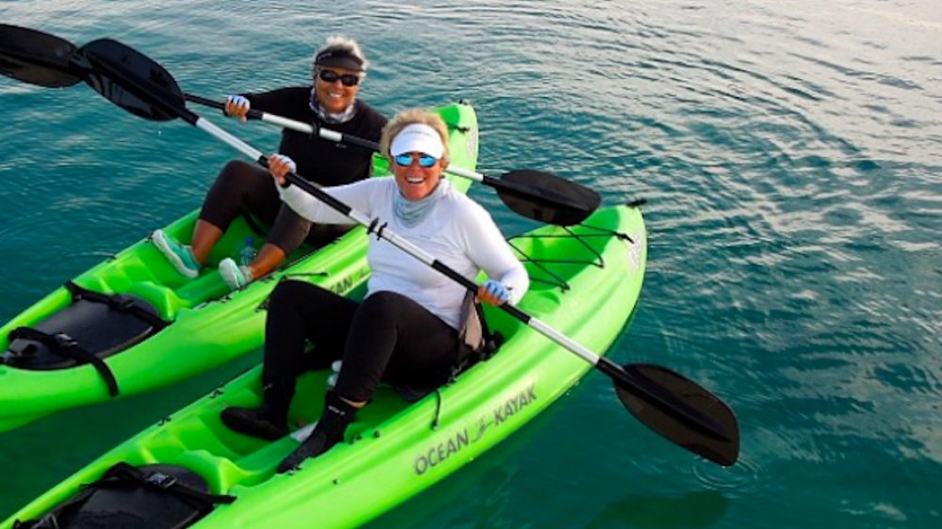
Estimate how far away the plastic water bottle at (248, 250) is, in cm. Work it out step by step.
Edge pixels: (254, 238), (241, 265)
Real size ≈ 21.5 cm
Size in pixels = √((254 - 241)² + (265 - 238)²) = 30 px
Focal length ≈ 910 px
Depth = focal length · real size / size in pixels = 910 · 21.5 / 30 = 652.2 cm
